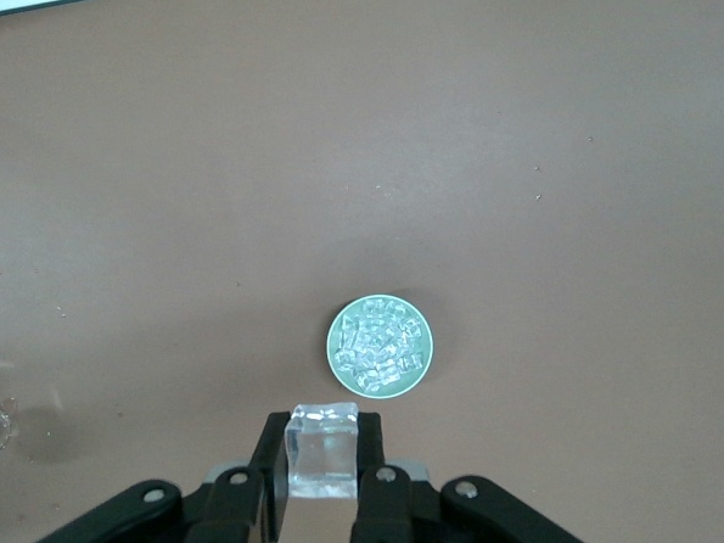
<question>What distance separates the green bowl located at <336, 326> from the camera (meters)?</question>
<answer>0.604 metres</answer>
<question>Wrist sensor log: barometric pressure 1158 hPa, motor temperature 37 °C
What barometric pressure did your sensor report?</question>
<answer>1158 hPa</answer>
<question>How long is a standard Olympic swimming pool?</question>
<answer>A standard Olympic swimming pool is 50 metres long.</answer>
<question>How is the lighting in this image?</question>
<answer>Soft and slightly dim</answer>
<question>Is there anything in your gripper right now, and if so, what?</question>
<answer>A clear, ice-like block is between the gripper's fingers.</answer>
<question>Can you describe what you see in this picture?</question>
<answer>A black two-fingered gripper with a clear block between its fingers is near a small pale green round container filled with clear, ice-like pieces on a plain greyish-brown surface.</answer>
